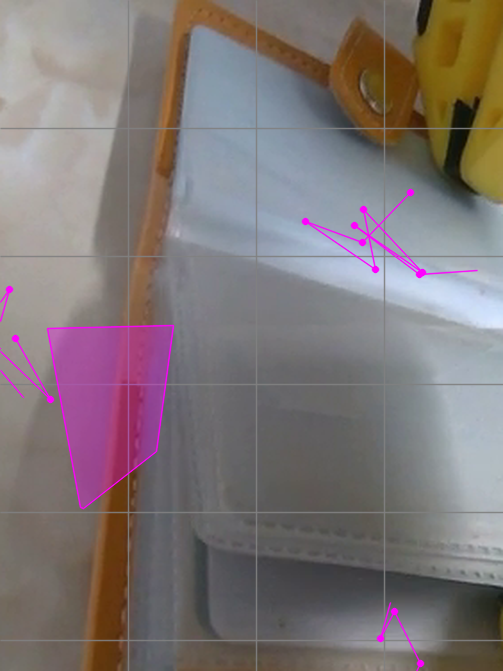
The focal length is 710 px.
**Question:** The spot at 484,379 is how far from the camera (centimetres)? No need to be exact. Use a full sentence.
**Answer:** Relative to the camera, the spot at 484,379 sits at a depth of 11 centimeters.

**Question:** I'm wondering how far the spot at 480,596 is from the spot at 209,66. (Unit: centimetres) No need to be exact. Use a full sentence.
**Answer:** Measured in 3D, the distance from the spot at 209,66 to the spot at 480,596 is 11 centimeters.

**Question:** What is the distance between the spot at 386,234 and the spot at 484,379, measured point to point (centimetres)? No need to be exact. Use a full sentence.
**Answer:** As the crow flies, the spot at 386,234 to the spot at 484,379 is 4 centimeters.

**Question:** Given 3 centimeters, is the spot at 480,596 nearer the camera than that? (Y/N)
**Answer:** N

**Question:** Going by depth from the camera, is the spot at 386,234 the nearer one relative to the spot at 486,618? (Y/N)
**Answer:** N

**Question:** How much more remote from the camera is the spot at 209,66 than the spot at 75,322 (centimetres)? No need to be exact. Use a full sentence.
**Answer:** The spot at 209,66 is farther from the camera than the spot at 75,322 by 3 centimeters.

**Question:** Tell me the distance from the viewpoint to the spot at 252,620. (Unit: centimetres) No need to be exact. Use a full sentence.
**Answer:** Relative to the camera, the spot at 252,620 sits at a depth of 7 centimeters.

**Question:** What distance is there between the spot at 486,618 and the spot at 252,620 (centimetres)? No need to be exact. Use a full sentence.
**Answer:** Taking depth into account, the spot at 486,618 and the spot at 252,620 are 3 centimeters apart.

